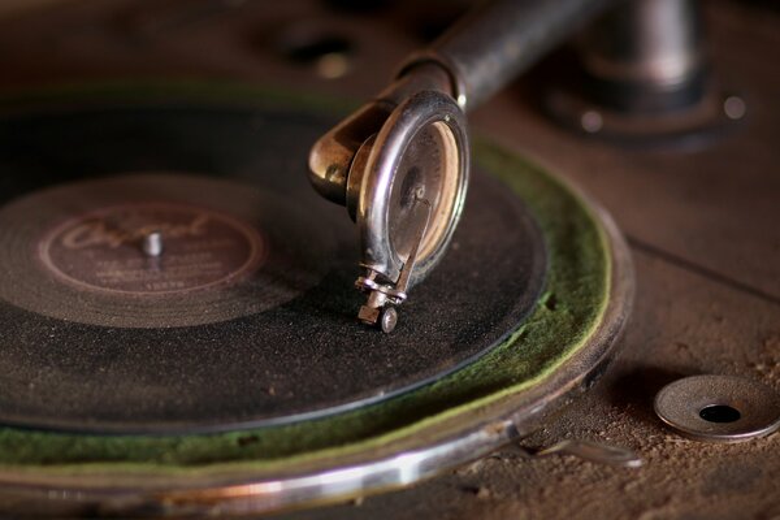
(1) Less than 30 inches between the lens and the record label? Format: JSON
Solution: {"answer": true}
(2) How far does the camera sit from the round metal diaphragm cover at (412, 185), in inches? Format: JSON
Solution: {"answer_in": 21.7}
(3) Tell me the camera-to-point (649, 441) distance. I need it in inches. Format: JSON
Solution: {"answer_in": 20.7}
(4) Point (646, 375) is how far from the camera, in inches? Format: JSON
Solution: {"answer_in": 22.0}
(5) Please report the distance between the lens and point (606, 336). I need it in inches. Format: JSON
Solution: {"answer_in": 21.8}
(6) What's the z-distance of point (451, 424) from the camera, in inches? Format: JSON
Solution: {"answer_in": 20.1}
